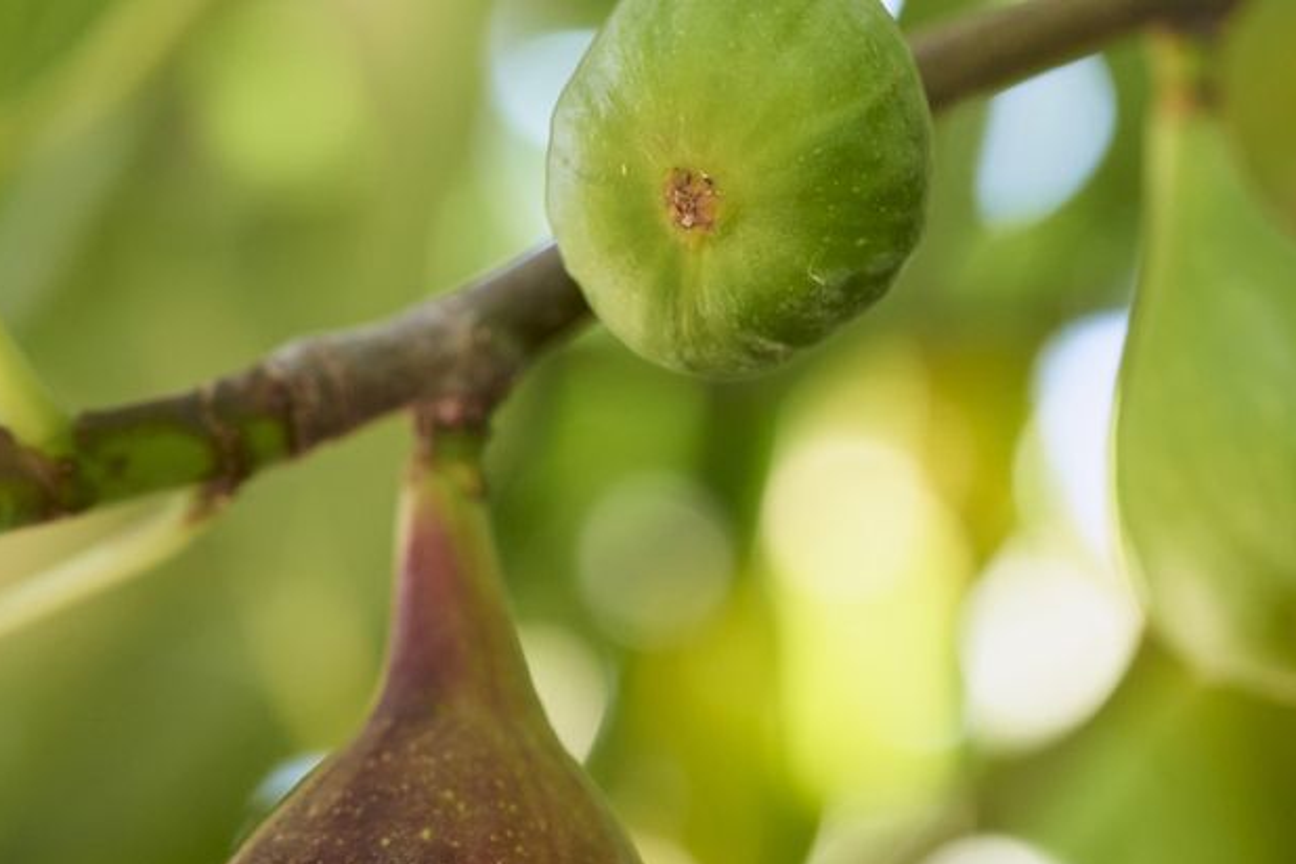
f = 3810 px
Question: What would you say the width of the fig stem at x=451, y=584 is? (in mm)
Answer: 9 mm

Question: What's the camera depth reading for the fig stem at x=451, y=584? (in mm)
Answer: 314 mm

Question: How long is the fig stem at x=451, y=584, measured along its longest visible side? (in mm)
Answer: 23 mm

